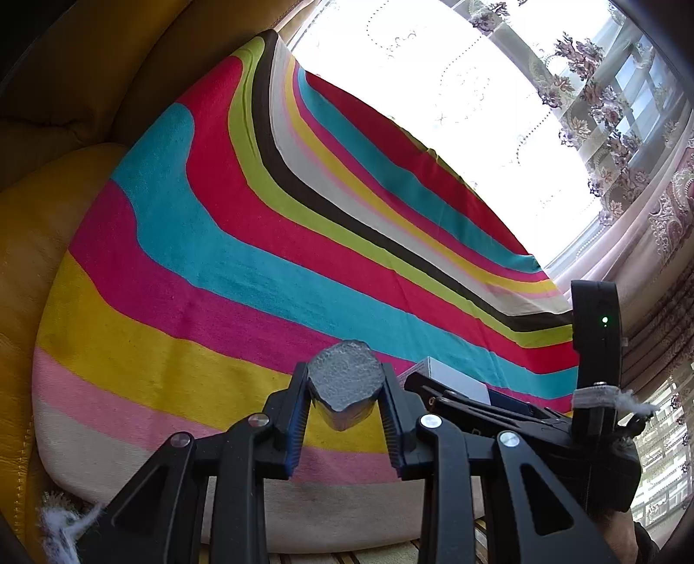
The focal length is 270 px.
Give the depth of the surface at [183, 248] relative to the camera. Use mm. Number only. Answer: 161
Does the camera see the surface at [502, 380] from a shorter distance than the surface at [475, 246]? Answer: yes
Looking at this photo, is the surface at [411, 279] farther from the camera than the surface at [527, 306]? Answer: no
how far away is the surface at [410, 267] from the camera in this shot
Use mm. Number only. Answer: 374
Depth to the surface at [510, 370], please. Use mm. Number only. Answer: 378
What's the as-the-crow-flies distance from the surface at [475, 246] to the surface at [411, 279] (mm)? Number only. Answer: 382
